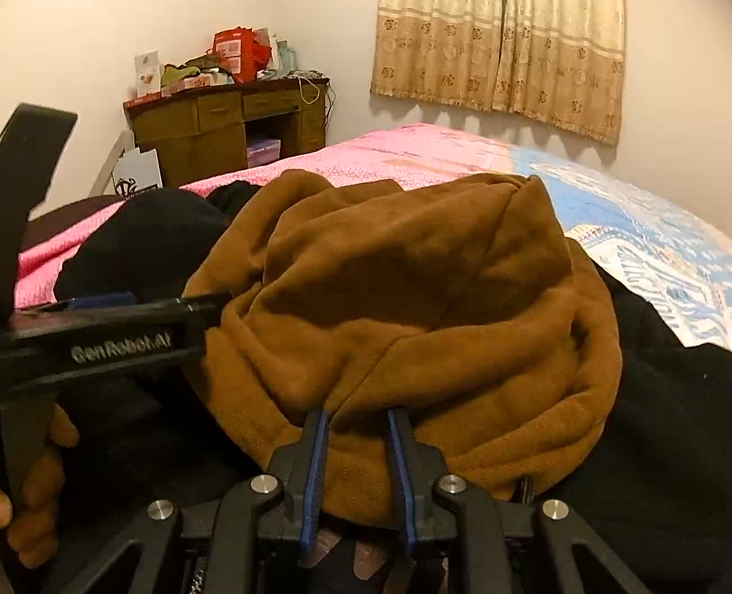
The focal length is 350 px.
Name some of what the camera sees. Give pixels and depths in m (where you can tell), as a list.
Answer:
- blue patterned cover [686, 258]
- brown hood [407, 303]: 0.129 m

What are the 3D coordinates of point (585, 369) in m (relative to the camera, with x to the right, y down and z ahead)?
(0.083, 0.025, 0.109)

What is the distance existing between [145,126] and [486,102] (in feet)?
5.809

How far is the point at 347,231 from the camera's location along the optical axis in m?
0.140

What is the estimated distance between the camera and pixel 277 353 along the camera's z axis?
0.125 metres

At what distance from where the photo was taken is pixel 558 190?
0.576m

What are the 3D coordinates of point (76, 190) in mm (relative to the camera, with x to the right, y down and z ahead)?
(-1375, -559, 1175)

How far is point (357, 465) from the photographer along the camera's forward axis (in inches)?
3.92

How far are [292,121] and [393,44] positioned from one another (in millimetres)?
771

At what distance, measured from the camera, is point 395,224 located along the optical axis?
130 mm

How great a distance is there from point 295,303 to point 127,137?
1.912m

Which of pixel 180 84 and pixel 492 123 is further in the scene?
pixel 492 123

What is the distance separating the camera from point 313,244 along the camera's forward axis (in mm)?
143

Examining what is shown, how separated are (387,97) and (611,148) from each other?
4.490 feet

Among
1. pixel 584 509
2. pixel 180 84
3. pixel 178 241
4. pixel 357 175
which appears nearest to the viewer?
pixel 584 509

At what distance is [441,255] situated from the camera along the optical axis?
12.4cm

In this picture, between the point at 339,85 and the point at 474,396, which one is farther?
the point at 339,85

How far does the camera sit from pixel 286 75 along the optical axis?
1756mm
